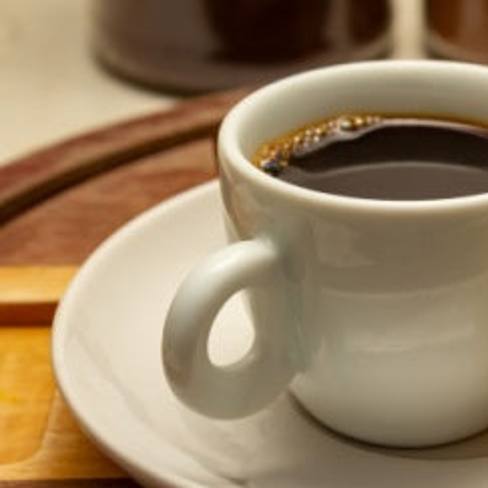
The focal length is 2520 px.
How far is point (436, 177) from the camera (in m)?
0.440
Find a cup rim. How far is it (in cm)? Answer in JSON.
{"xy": [406, 207], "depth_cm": 40.6}
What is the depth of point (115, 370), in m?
0.444
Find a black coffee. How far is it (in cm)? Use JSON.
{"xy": [400, 157], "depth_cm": 44.7}
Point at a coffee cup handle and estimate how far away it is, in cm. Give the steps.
Location: (201, 316)
Edges: (213, 416), (252, 239)
Size in pixels = √((252 - 213)² + (416 - 239)²) = 181 px
Real size ≈ 3.0 cm
Distance from the camera = focal length × real size / size in pixels = 2520 × 3.0 / 181 = 41.8 cm
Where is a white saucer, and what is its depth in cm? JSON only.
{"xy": [282, 430], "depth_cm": 43.7}
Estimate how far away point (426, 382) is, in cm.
42.5
